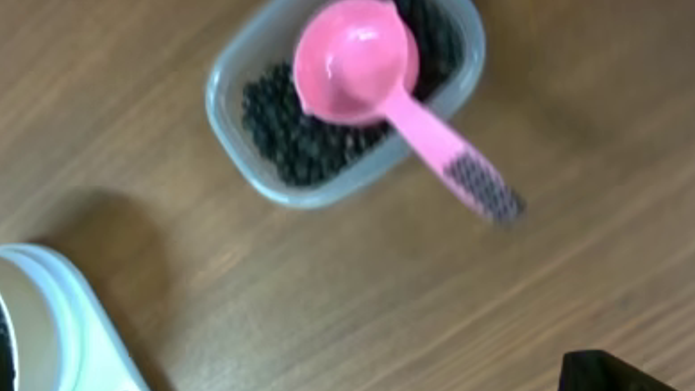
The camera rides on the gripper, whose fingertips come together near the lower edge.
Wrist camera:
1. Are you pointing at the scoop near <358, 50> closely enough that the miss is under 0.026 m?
No
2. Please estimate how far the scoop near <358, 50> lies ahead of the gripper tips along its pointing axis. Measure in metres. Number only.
0.274
